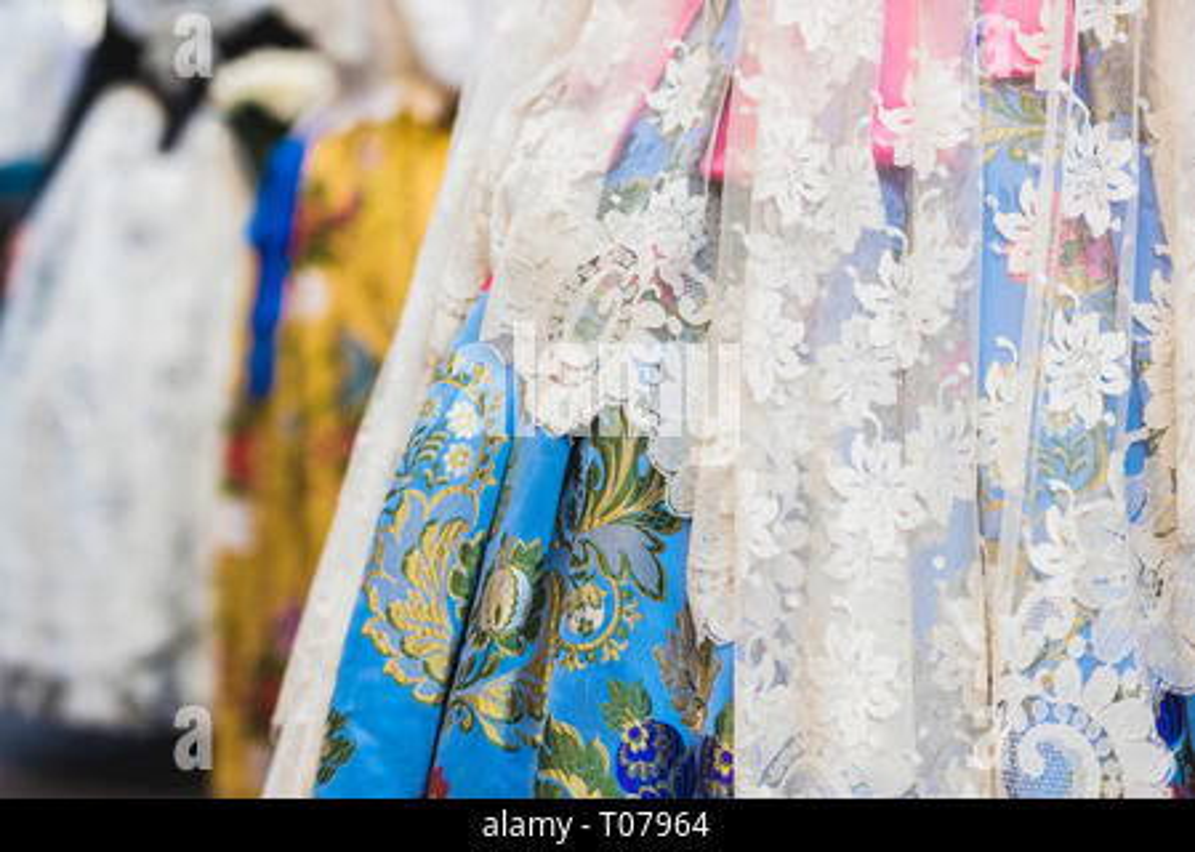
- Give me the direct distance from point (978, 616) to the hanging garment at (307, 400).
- I get 0.85 m.
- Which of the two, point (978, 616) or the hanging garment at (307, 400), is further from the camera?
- The hanging garment at (307, 400), I'd say.
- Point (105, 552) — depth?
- Around 1.90 m.
